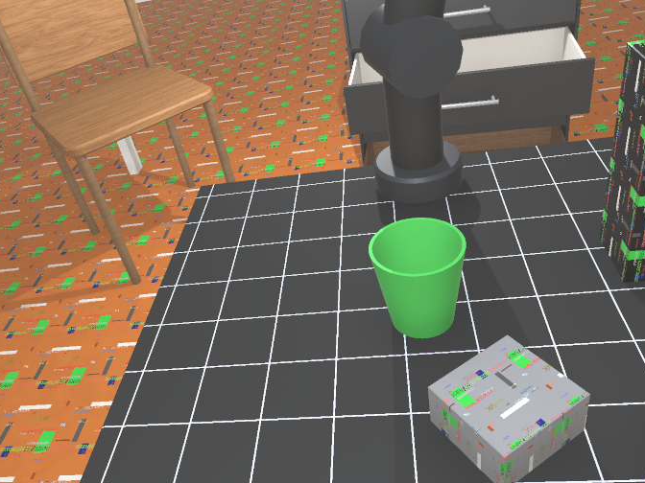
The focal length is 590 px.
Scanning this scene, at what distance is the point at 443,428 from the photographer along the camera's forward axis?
0.434m

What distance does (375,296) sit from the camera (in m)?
0.569

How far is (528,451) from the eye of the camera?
388 millimetres

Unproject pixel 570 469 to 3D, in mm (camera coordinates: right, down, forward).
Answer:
(166, 153, 403)

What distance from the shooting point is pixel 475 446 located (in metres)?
0.401

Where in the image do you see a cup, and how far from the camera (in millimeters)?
[420,293], 474 millimeters

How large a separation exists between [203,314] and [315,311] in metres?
0.115

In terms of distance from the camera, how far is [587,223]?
0.607m

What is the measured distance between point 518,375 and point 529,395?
0.018 metres

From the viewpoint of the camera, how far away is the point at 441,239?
20.35 inches

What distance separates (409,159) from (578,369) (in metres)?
0.297

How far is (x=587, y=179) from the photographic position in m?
0.668

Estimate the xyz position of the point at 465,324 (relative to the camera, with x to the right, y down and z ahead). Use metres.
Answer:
(0.126, 0.073, 0.522)

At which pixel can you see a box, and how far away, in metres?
[508,410], 0.399 metres

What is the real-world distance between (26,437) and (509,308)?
4.013 feet

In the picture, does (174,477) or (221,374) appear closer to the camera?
(174,477)

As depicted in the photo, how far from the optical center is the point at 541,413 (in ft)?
1.290
